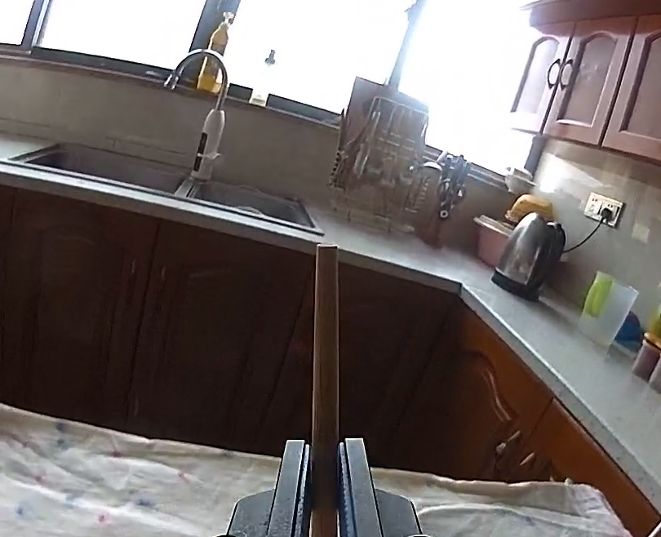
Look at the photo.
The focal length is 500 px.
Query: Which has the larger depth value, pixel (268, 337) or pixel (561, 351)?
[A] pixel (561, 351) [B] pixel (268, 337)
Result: [B] pixel (268, 337)
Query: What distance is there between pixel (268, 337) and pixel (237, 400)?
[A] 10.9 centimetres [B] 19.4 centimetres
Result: [B] 19.4 centimetres
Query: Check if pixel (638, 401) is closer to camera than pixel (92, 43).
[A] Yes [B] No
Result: [A] Yes
